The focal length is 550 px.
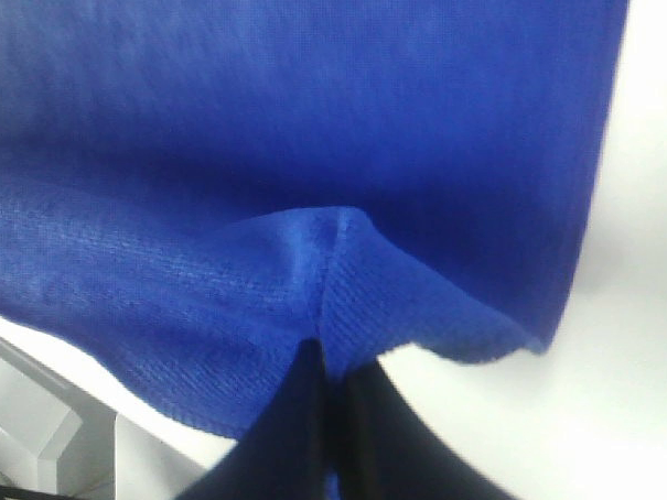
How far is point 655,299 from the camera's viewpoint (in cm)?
14.7

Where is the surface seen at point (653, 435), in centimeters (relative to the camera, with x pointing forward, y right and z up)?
(15.9, 9.0, -5.2)

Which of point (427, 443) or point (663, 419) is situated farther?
point (663, 419)

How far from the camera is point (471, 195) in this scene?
16.3cm

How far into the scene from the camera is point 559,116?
0.145 meters

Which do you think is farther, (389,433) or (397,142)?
(397,142)

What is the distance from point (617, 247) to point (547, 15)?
0.204 ft

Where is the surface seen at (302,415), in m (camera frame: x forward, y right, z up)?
(0.086, -0.005, -0.026)

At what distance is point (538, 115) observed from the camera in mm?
147

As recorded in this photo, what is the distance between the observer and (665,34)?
12.6cm

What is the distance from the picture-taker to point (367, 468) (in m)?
0.072

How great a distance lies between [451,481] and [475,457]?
0.132 m

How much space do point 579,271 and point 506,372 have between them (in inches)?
1.60

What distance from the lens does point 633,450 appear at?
0.163m

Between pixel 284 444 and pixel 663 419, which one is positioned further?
pixel 663 419

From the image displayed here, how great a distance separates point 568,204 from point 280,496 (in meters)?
0.117

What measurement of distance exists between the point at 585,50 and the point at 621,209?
4.1 cm

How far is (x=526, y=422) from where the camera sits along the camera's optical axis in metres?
0.176

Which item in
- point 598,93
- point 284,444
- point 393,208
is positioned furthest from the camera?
point 393,208

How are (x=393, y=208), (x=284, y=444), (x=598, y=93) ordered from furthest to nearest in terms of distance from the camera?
(x=393, y=208)
(x=598, y=93)
(x=284, y=444)

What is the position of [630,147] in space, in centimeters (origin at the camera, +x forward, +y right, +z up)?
(13.8, 7.3, 2.6)

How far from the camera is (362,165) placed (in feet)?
0.579
